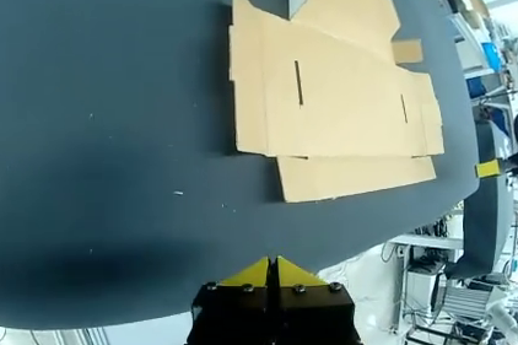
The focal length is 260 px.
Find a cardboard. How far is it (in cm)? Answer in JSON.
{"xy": [308, 179], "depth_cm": 20.9}
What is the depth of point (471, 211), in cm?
94.1
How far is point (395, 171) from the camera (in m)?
0.29
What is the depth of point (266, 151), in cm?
19.5
